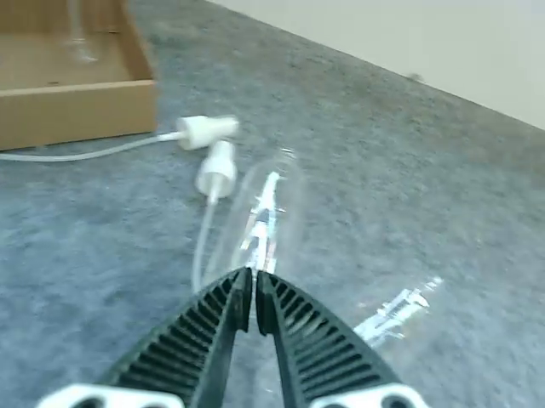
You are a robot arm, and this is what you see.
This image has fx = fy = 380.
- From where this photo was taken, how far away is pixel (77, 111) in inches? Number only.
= 9.3
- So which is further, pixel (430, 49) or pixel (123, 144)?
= pixel (430, 49)
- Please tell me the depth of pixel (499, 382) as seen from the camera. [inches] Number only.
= 8.2
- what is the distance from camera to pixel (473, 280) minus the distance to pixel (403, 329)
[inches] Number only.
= 1.3
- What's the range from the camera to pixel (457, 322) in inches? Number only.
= 9.0
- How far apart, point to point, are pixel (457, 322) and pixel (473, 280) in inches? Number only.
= 1.5
